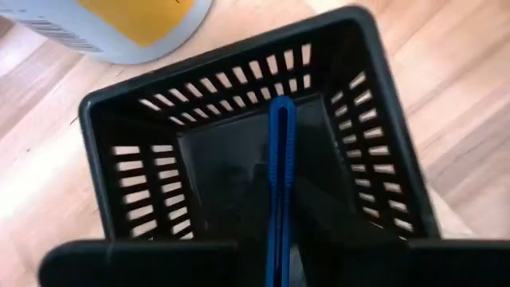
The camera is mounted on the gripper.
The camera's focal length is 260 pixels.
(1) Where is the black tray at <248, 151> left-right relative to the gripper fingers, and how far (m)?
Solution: left by 0.015 m
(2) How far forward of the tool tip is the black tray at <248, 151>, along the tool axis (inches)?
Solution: approx. 1.3 in
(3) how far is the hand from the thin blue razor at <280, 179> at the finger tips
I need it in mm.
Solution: approx. 9 mm
